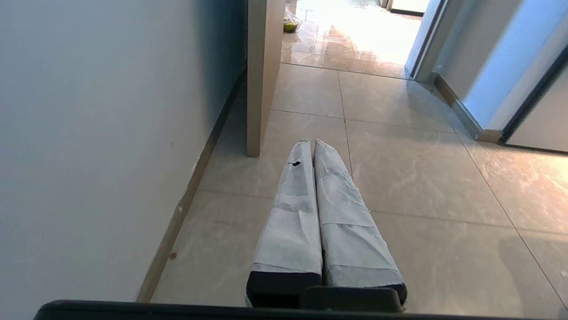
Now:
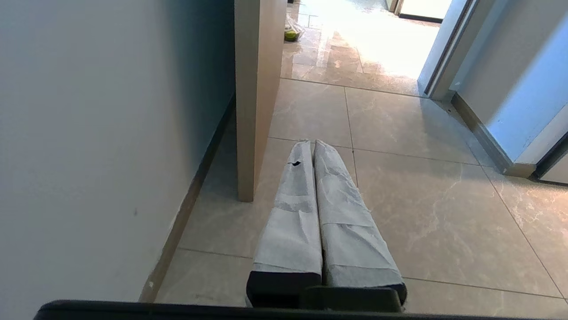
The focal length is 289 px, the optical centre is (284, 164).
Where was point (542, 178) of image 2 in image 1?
[507, 142]
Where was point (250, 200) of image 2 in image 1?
[257, 155]
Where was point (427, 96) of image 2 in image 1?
[412, 78]
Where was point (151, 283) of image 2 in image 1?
[180, 208]
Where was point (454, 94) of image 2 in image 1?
[436, 76]
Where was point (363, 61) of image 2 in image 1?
[355, 50]
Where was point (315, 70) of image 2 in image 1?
[312, 57]
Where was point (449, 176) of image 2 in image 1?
[428, 141]
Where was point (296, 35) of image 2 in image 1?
[294, 27]
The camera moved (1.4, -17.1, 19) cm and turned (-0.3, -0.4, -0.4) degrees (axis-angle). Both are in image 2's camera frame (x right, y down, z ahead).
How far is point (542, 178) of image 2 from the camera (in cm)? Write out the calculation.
In image 1: (507, 142)
Lens distortion: small
With the camera's turn undone = (507, 142) rotated by (0.3, 0.4, 0.4) degrees = (510, 142)
Parallax in y = 142 − 178 = -36 px
Pixels from centre = 142 − 164 = -22 px
Depth = (focal length × move down − pixels from centre × move ahead) ÷ parallax = (289 × (-17.1) − (-22) × 19) ÷ (-36) = (-4941.9 − (-418)) ÷ (-36) = -4523.9 ÷ (-36) = 125.7 cm
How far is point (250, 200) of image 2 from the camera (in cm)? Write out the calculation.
In image 1: (257, 155)
Lens distortion: small
With the camera's turn undone = (257, 155) rotated by (0.3, 0.4, 0.4) degrees = (259, 153)
Parallax in y = 153 − 200 = -47 px
Pixels from centre = 153 − 164 = -11 px
Depth = (focal length × move down − pixels from centre × move ahead) ÷ parallax = (289 × (-17.1) − (-11) × 19) ÷ (-47) = (-4941.9 − (-209)) ÷ (-47) = -4732.9 ÷ (-47) = 100.7 cm
